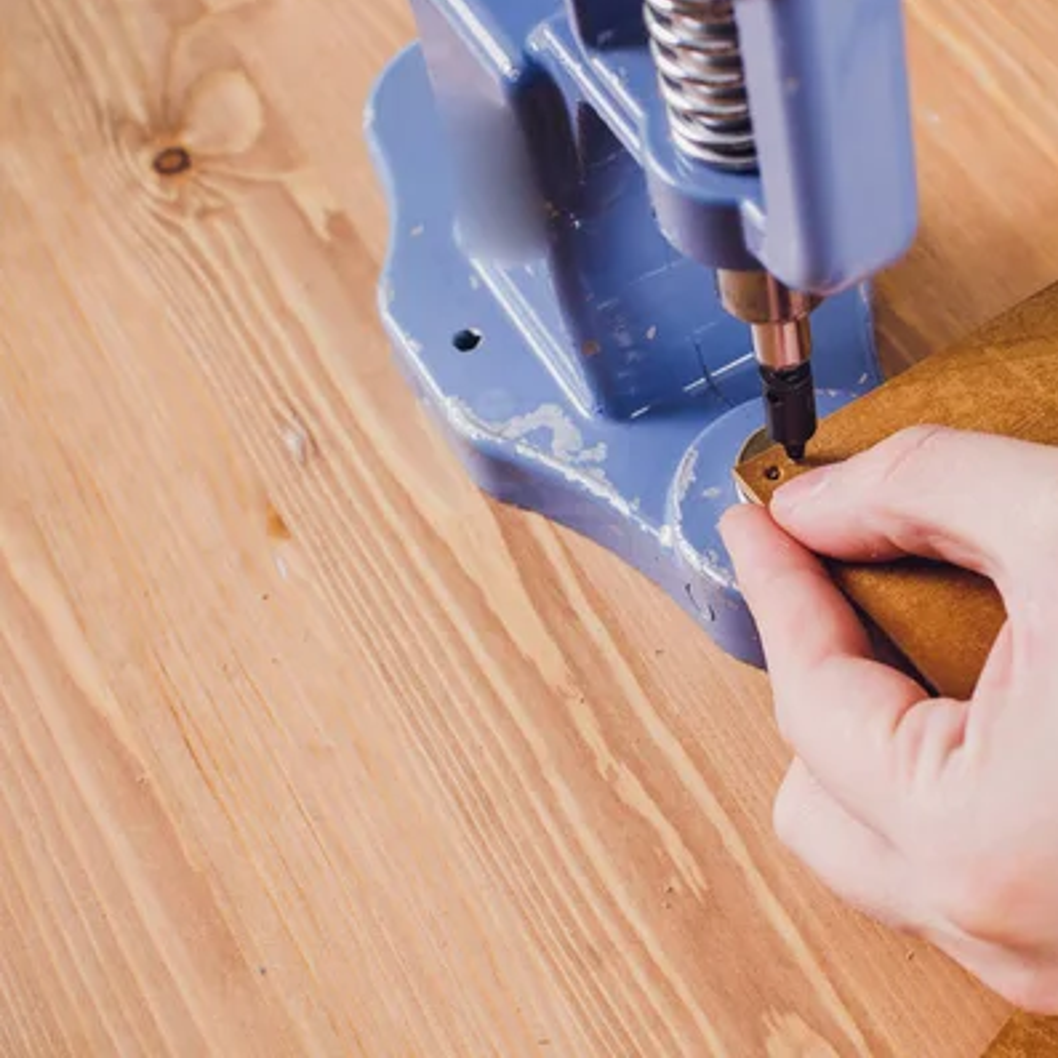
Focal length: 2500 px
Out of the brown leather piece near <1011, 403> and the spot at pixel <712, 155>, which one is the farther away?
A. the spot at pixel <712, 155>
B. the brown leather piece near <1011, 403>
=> B. the brown leather piece near <1011, 403>
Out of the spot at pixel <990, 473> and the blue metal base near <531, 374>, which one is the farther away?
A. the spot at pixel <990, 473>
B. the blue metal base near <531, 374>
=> B. the blue metal base near <531, 374>
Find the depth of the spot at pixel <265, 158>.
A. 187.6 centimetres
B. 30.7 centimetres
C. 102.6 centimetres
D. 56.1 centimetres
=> D. 56.1 centimetres
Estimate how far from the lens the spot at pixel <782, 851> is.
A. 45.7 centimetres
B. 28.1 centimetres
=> A. 45.7 centimetres
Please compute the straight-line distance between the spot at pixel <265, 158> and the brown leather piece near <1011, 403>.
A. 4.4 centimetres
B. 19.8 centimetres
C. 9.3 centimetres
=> B. 19.8 centimetres
